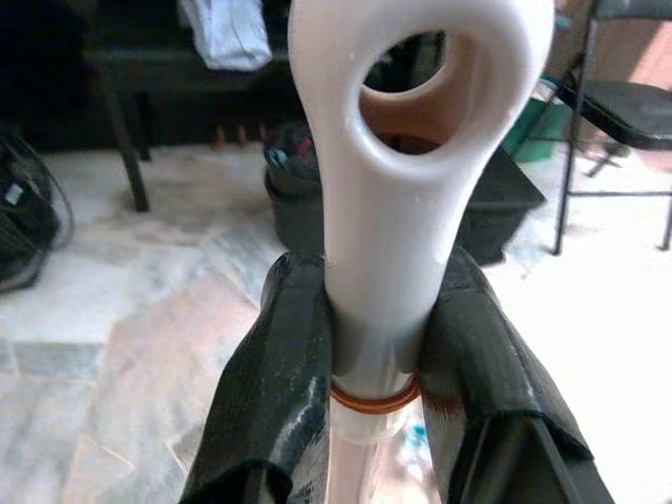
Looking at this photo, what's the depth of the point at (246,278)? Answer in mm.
1012
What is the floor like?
It is a pale, patterned stone or tile floor.
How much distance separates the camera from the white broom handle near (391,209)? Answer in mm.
60
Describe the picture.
A black gripper holds a white handle with a hole in its end, with a chair, a dark bin and other items on the floor behind it.
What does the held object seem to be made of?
It seems to be made of smooth, glossy plastic.
